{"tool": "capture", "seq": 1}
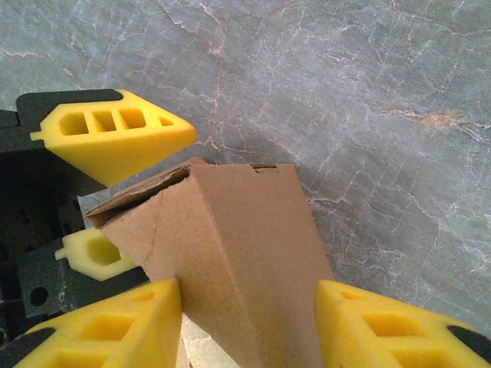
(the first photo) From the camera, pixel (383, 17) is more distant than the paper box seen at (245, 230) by 8.3 cm.
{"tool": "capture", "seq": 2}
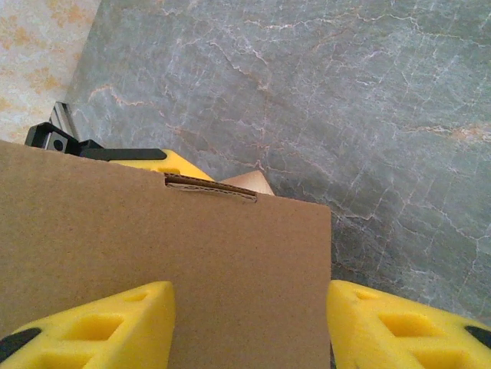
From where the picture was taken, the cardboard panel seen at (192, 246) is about 9.8 cm away.
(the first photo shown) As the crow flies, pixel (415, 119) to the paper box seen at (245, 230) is 14.0 cm.
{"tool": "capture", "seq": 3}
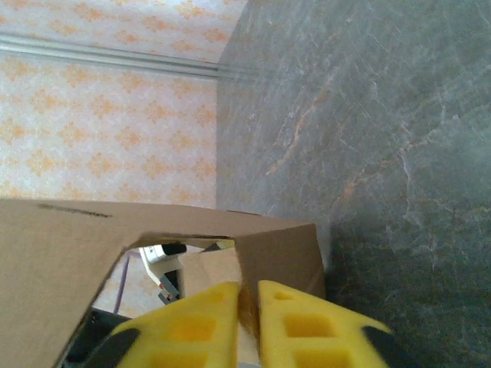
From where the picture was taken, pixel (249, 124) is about 50.2 cm away.
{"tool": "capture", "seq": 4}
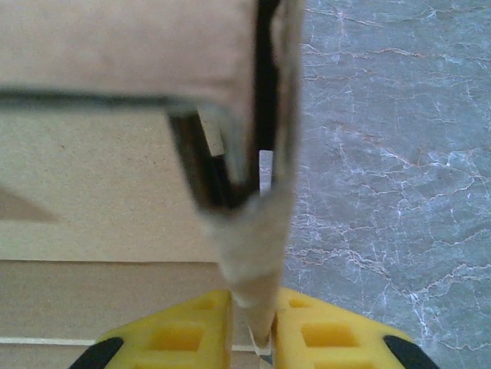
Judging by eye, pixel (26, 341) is 14.8 cm from the camera.
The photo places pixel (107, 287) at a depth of 15.6 cm.
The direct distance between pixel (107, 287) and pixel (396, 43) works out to 23.8 cm.
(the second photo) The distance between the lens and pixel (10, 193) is 7.2 cm.
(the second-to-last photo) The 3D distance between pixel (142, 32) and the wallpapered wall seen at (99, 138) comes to 26.1 cm.
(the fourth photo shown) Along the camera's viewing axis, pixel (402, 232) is 16.0 cm out.
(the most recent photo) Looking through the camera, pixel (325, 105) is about 19.8 cm away.
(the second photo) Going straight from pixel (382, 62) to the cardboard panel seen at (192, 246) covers 18.1 cm.
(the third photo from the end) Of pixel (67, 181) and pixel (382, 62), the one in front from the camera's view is pixel (67, 181).
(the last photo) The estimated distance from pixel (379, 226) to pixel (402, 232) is 1.1 cm.
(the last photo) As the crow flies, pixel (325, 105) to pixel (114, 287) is 15.9 cm.
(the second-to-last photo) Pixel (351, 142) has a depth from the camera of 24.2 cm.
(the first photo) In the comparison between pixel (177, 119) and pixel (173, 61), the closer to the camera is pixel (177, 119).
